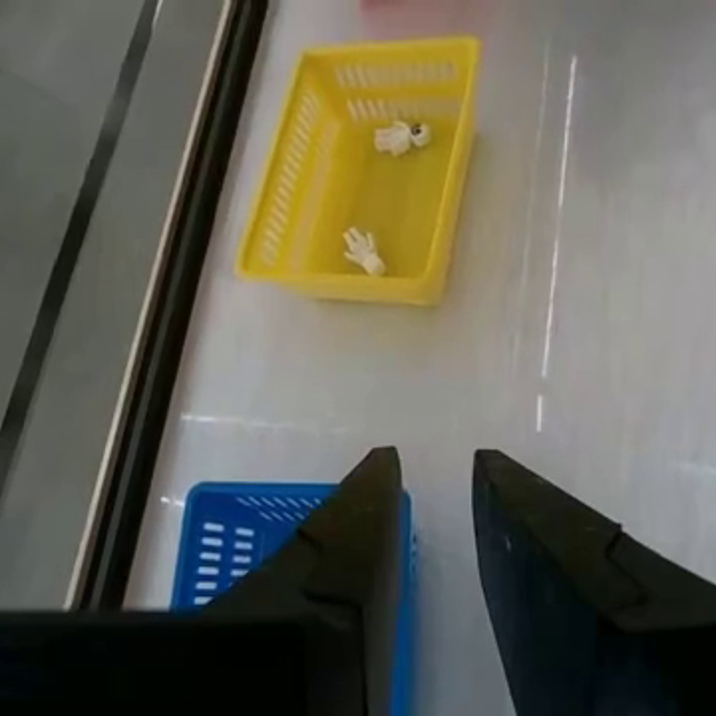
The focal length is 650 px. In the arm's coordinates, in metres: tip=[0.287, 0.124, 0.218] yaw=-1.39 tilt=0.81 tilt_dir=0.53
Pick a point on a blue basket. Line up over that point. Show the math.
Blue basket: pixel (243, 516)
Where the gripper would land: (562, 576)
Error right in the image ≈ -0.155 m
Error up in the image ≈ 0.032 m
Image right, in the arm's axes = (cos(yaw), sin(yaw)) = (cos(-1.39), sin(-1.39)) = (0.180, -0.984)
Image up, in the arm's axes = (-sin(yaw), cos(yaw)) = (0.984, 0.180)
Move = error right × image right + error up × image up = -0.155 × (0.180, -0.984) + 0.032 × (0.984, 0.180) = (0.004, 0.158) m
Target = tip + move = (0.287, 0.124) + (0.004, 0.158) = (0.291, 0.282) m
Length of the move = √(0.004² + 0.158²) = 0.158 m
Already lined up (within 0.02 m)? 0.158 ≥ 0.02, so no
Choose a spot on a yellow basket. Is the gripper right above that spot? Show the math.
Yellow basket: pixel (337, 187)
Where the gripper would land: (562, 576)
Error right in the image ≈ -0.111 m
Error up in the image ≈ 0.237 m
Image right, in the arm's axes = (cos(yaw), sin(yaw)) = (cos(-1.39), sin(-1.39)) = (0.180, -0.984)
Image up, in the arm's axes = (-sin(yaw), cos(yaw)) = (0.984, 0.180)
Move = error right × image right + error up × image up = -0.111 × (0.180, -0.984) + 0.237 × (0.984, 0.180) = (0.213, 0.152) m
Target = tip + move = (0.287, 0.124) + (0.213, 0.152) = (0.500, 0.276) m
Length of the move = √(0.213² + 0.152²) = 0.262 m
Lined up (within 0.02 m)? 0.262 ≥ 0.02, so no
